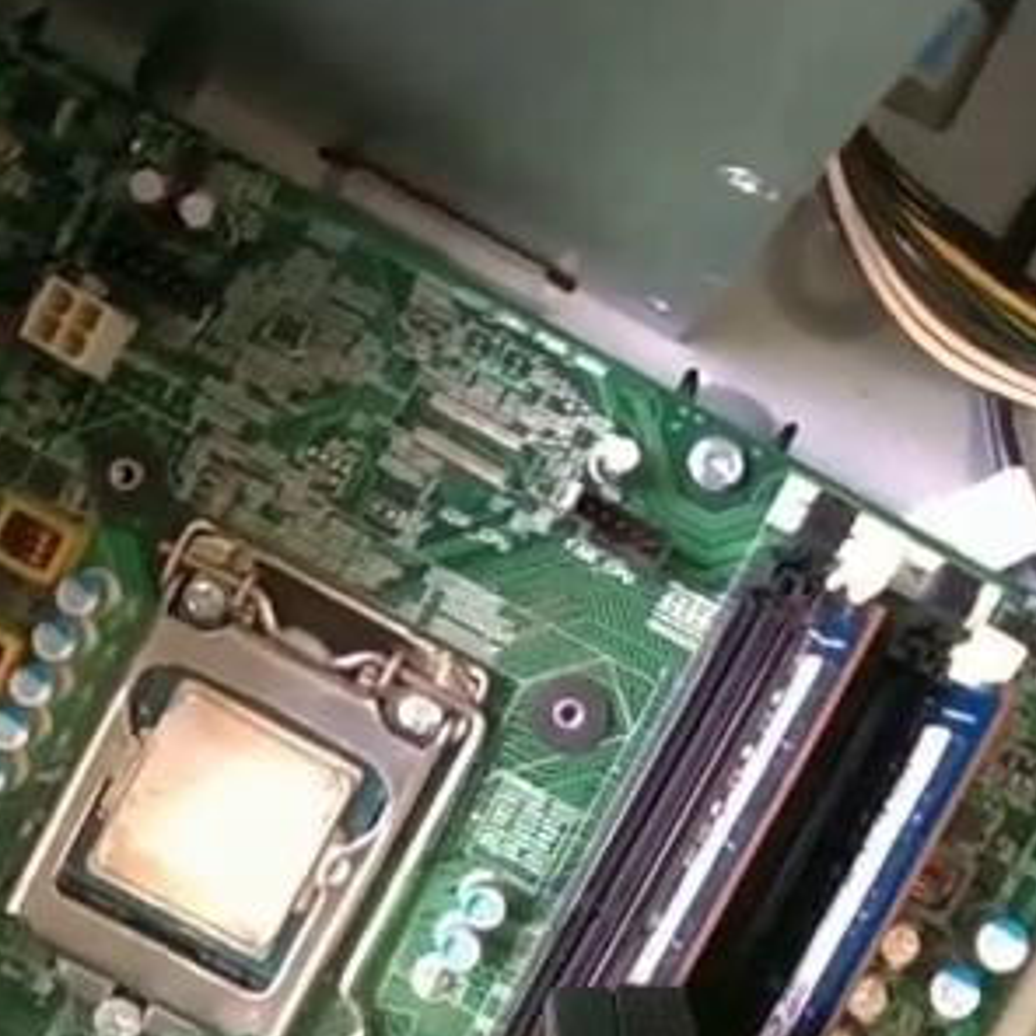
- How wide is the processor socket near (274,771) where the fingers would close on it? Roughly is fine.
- 2 inches
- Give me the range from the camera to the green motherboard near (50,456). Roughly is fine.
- 8 inches
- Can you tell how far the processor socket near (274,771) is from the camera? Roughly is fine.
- 8 inches
